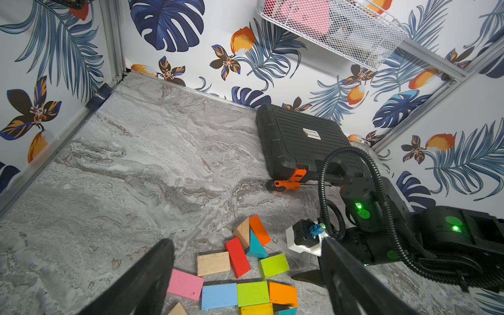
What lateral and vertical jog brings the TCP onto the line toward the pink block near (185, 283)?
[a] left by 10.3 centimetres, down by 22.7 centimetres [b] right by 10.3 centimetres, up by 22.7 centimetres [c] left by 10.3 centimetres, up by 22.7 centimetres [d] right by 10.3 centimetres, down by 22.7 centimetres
[a]

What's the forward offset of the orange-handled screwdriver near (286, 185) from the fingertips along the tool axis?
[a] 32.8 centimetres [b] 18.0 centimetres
[a]

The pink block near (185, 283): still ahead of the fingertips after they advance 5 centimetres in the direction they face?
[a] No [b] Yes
[b]

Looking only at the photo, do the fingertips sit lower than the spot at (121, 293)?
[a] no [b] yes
[a]

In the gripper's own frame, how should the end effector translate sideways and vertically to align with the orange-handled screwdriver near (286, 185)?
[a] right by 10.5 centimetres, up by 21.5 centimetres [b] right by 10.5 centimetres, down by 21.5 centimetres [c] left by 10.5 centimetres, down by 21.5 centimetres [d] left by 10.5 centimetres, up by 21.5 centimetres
[b]

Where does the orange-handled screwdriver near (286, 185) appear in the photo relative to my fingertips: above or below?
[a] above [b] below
[a]

